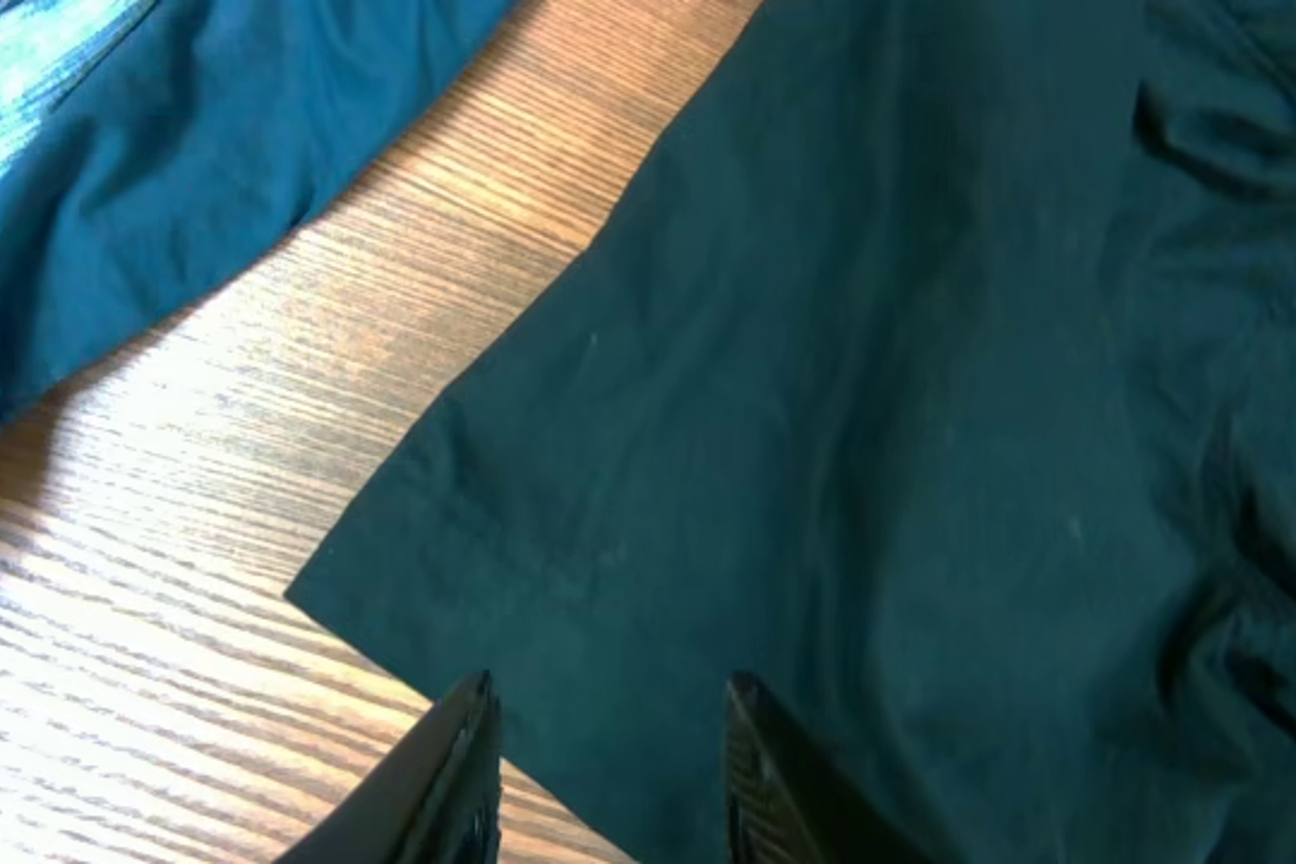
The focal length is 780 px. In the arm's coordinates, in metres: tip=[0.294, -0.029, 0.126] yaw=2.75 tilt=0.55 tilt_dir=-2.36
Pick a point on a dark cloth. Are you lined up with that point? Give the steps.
Dark cloth: pixel (224, 123)
Going straight down, the gripper lands at: (504, 571)
Error right in the picture ≈ -0.077 m
Error up in the picture ≈ 0.121 m
Picture right, in the arm's axes = (cos(yaw), sin(yaw)) = (cos(2.75), sin(2.75)) = (-0.924, 0.382)
Picture up, in the arm's axes = (-sin(yaw), cos(yaw)) = (-0.382, -0.924)
Move = error right × picture right + error up × picture up = -0.077 × (-0.924, 0.382) + 0.121 × (-0.382, -0.924) = (0.025, -0.141) m
Goal = tip + move = (0.294, -0.029) + (0.025, -0.141) = (0.319, -0.170) m
Distance to move = √(0.025² + (-0.141)²) = 0.143 m
Lined up (within 0.02 m)? 0.143 ≥ 0.02, so no
